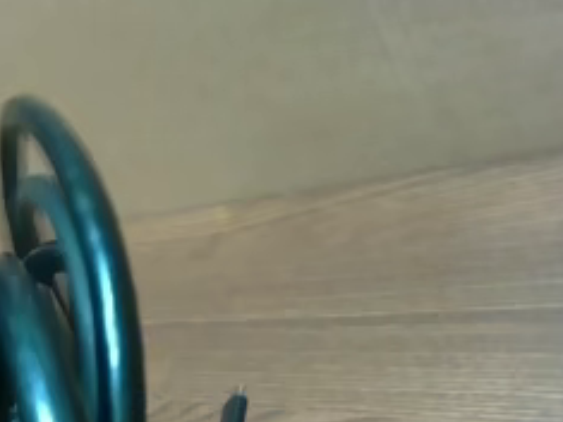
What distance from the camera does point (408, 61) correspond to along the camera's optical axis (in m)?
0.67

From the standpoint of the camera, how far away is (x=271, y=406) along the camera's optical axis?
2.028 ft

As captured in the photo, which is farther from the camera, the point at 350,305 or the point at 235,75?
the point at 235,75

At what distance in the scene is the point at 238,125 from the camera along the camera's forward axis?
0.78 m

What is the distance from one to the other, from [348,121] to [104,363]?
0.67 m

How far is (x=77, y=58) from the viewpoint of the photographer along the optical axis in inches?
30.92

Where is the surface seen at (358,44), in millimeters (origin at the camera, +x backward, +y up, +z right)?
(-677, 135, 59)

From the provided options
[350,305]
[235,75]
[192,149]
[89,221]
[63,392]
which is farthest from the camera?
[192,149]

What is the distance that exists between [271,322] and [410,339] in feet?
0.44

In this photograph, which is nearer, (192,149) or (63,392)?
(63,392)

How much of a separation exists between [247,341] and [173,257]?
0.18 m

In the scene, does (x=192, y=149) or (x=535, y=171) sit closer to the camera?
(x=535, y=171)

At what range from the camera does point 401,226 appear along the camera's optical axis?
705 millimetres

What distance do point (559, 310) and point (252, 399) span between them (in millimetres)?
233

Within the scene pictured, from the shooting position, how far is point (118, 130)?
0.84 metres

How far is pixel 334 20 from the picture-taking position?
66.6 cm

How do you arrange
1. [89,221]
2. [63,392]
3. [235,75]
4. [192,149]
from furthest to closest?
[192,149] > [235,75] > [89,221] > [63,392]

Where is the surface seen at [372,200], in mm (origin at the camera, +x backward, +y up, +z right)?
(-753, 8, 80)

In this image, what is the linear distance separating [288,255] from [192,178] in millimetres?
169

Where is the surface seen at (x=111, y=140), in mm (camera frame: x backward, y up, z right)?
(-858, 79, -190)

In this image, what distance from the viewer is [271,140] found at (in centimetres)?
78.1

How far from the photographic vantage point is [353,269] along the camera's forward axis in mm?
694

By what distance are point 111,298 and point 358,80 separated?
63.3 cm
